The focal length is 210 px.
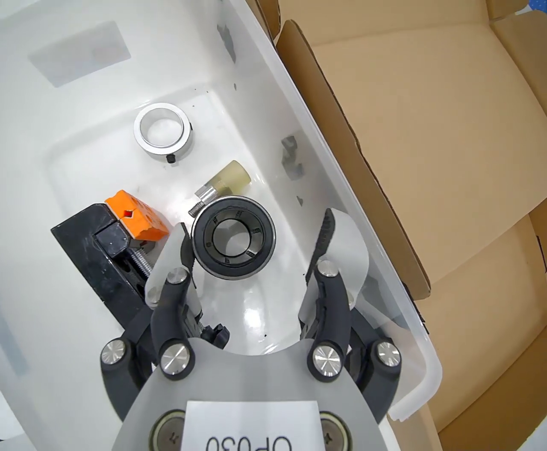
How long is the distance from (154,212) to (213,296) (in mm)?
87

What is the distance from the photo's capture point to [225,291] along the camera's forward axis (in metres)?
0.18

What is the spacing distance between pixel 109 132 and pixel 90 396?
224mm

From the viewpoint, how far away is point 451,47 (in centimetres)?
17.5

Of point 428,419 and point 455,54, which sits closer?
point 428,419

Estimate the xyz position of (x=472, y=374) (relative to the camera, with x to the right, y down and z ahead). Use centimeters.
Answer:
(24.8, 17.2, 21.6)

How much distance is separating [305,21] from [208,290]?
23.1 cm

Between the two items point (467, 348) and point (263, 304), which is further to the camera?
point (467, 348)

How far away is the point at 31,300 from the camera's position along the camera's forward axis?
16.2 cm

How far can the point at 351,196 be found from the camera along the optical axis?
10.7 cm

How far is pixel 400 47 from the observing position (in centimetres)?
16.5

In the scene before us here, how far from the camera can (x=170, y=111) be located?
179mm

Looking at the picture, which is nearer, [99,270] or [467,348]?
[99,270]

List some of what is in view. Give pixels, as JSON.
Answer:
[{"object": "black ring bearing", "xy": [233, 244]}, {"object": "silver collar ring", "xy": [162, 128]}]

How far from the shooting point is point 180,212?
181mm

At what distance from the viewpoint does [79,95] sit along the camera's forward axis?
17.3 cm

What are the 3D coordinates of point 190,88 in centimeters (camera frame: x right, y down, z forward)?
(-6.8, -13.1, 19.0)

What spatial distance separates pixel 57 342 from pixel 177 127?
0.21 metres
